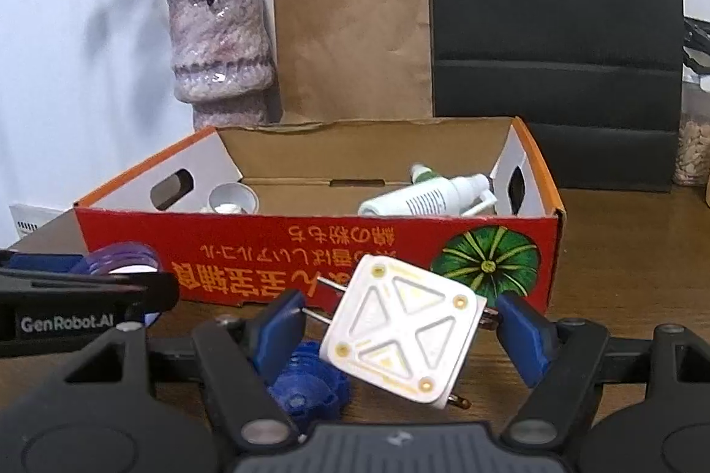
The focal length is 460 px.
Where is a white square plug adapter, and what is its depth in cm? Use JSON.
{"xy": [402, 328], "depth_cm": 12.1}
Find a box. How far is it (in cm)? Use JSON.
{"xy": [309, 256], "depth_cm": 25.1}
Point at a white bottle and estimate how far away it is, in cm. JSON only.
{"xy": [432, 197], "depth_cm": 26.1}
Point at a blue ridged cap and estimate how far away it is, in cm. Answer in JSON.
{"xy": [309, 389], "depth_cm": 19.9}
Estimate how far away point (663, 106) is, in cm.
39.2
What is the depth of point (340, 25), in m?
0.495
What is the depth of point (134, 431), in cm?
4.9
